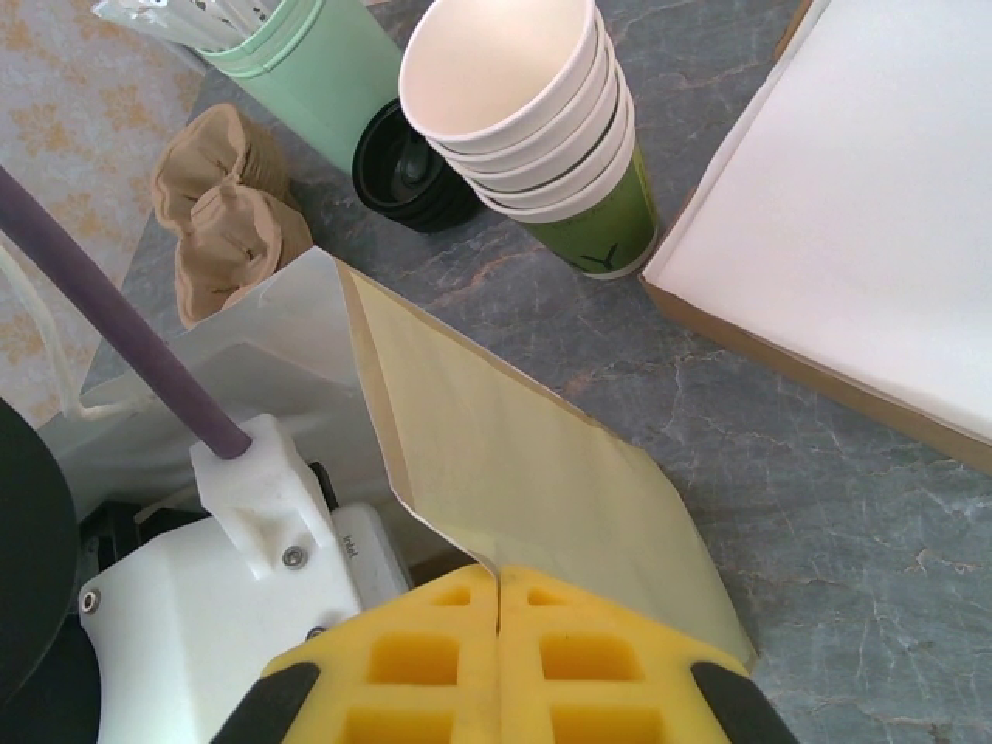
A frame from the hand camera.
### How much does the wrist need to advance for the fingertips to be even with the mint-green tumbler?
0.381 m.

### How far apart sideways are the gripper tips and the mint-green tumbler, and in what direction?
0.121 m to the left.

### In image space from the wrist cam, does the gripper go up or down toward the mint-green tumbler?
Up.

